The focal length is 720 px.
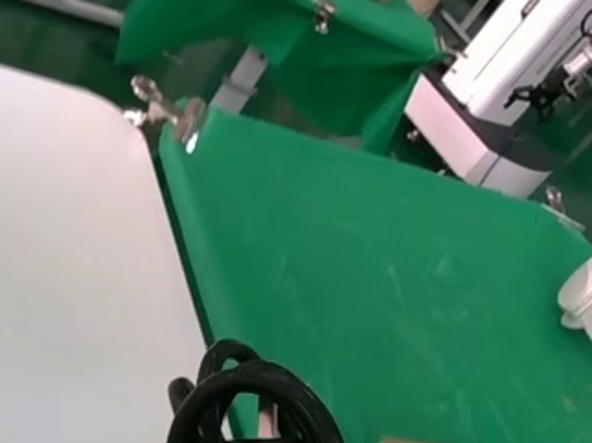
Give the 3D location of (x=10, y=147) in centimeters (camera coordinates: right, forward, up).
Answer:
(-19.3, 48.7, 5.0)

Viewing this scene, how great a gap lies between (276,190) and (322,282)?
0.098 m

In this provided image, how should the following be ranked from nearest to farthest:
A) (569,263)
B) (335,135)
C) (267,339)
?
(267,339) < (569,263) < (335,135)

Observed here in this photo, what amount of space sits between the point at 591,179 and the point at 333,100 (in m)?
2.776

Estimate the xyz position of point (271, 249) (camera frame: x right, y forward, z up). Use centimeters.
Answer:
(-1.8, 53.3, -2.0)

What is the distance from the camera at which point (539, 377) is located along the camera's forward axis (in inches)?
23.59

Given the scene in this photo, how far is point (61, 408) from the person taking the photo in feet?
1.201

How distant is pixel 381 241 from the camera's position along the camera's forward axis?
62.4 centimetres

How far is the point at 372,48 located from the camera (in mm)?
1221

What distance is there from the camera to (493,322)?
2.050 ft

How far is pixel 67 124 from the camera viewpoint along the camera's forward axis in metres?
0.538

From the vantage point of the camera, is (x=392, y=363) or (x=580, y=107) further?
(x=580, y=107)

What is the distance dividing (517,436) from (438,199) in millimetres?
283

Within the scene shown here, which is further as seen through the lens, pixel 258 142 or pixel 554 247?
pixel 554 247

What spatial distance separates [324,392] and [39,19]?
1784mm

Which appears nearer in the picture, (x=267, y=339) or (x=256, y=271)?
(x=267, y=339)

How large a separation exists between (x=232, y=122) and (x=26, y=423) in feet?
1.147

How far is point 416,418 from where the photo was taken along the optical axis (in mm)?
484

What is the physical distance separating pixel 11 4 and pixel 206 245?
1.701 m

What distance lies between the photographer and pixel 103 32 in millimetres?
2098

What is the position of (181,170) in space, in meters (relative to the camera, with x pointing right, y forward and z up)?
(-0.087, 0.550, 0.039)

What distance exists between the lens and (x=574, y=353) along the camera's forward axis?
66.1 centimetres

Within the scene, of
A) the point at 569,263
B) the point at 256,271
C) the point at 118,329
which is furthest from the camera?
the point at 569,263
